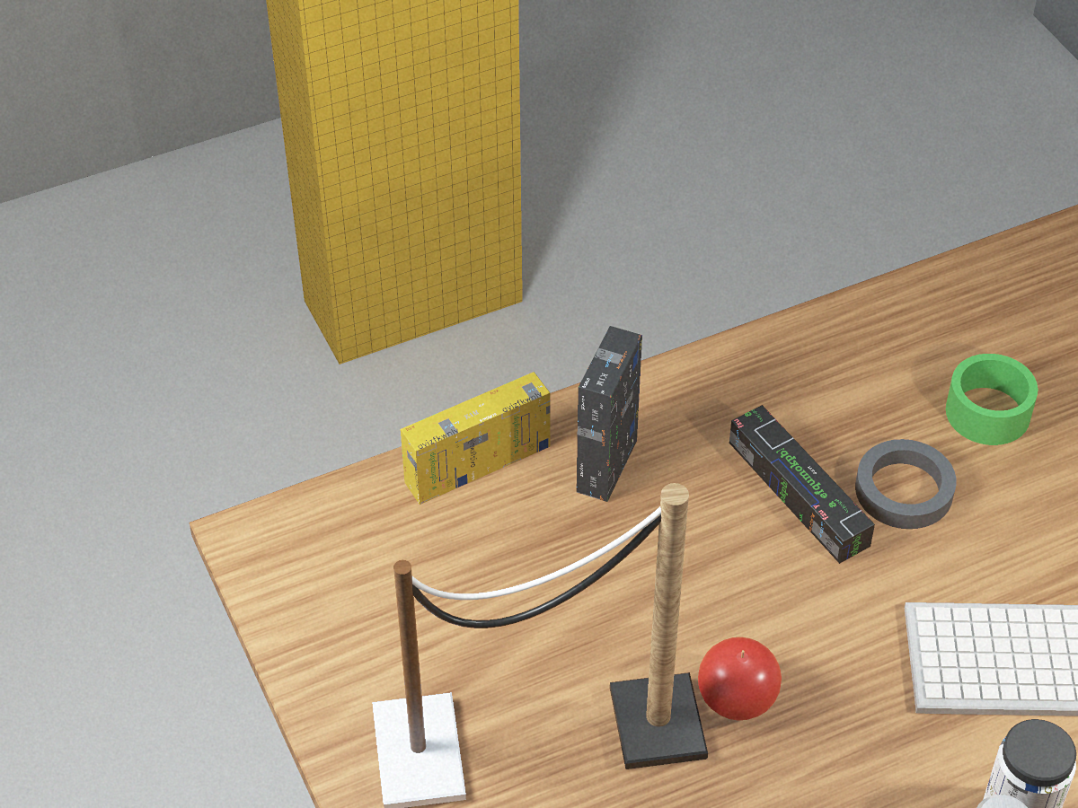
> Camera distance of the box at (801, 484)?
2.27 m.
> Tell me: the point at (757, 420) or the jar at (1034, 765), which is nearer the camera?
The jar at (1034, 765).
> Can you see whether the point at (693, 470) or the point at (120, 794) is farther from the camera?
The point at (120, 794).
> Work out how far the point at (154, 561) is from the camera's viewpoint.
3.42 m.
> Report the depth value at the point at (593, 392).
2.17 m.
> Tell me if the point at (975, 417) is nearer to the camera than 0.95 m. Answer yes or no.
No.
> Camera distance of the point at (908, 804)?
2.06 m.
